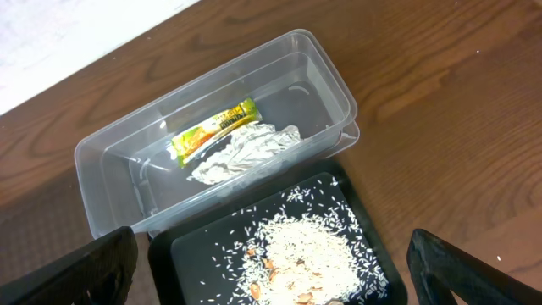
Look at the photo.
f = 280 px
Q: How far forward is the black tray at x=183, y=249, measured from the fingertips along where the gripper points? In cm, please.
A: 21.4 centimeters
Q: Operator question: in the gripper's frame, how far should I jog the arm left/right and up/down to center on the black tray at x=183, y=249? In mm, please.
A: left by 118 millimeters, down by 208 millimeters
